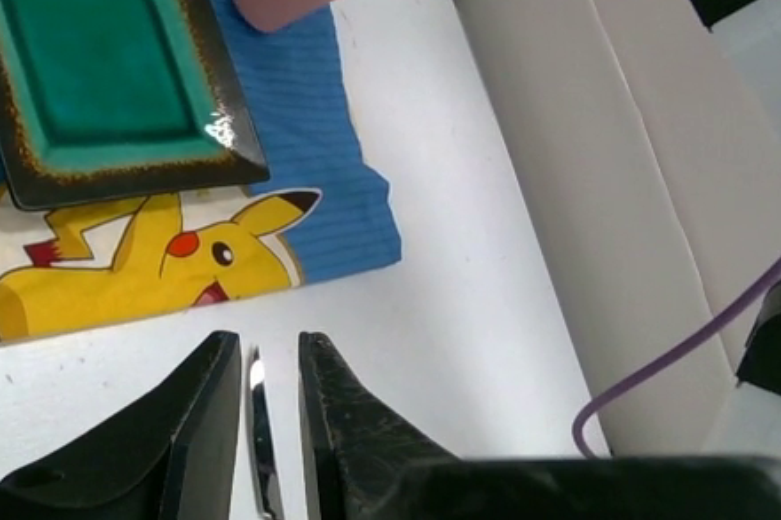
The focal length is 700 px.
Query: What lateral offset do the fingertips have to make up to be aligned with the plate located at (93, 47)?
Result: left: 0.126 m
Query: If the end effector travels 0.07 m straight along where it's pointed, does it stop short of the knife?
Result: yep
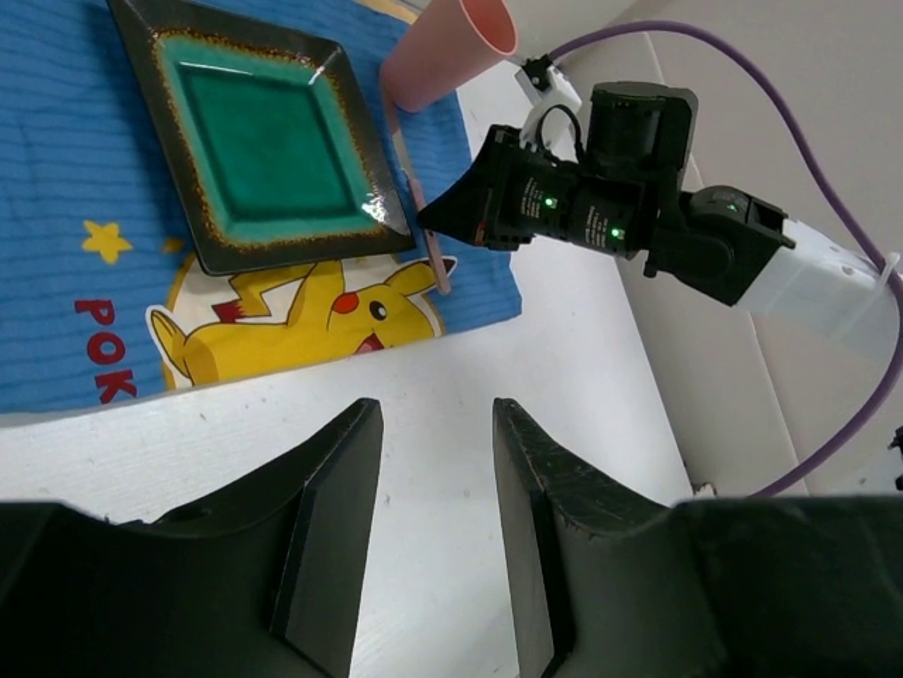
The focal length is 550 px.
Query: What lateral offset do the fingertips have to make up to be aligned with the plate located at (268, 134)?
Result: left: 0.141 m
Query: If the end effector travels 0.2 m straight along where it's pointed, does it stop short of the plate located at (268, 134)?
Result: yep
